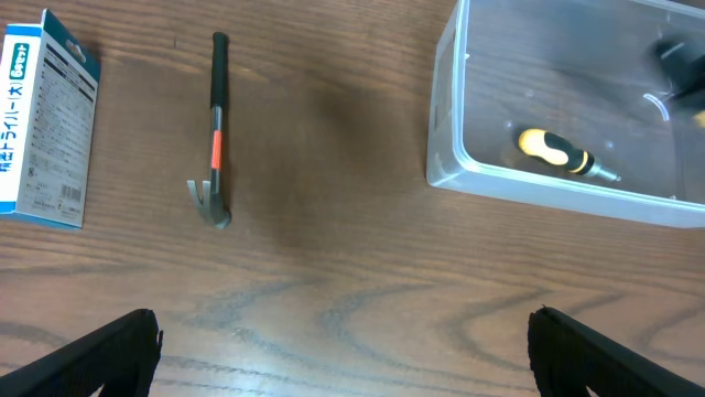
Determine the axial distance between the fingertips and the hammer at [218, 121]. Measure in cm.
24.2 cm
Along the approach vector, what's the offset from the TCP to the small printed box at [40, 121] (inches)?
6.7 in
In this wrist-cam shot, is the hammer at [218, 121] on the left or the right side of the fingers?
left
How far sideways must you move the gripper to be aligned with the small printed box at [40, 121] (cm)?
left by 21.7 cm
